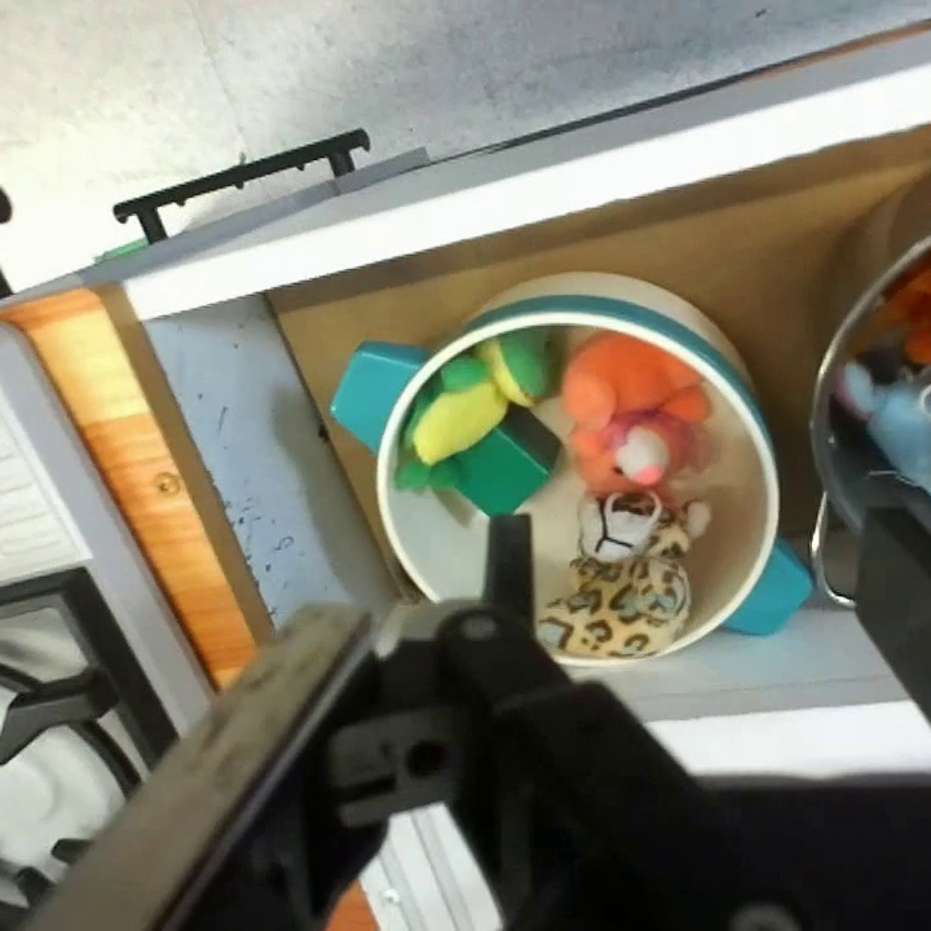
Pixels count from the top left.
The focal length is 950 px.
Query: To move the leopard-print plush near (621,616) closer to the middle of the picture, which way would it have to go, left or right?
Result: left
Query: In standard image coordinates, is the x value of the fuzzy orange plush near (632,392) less than half the image width?
Result: no
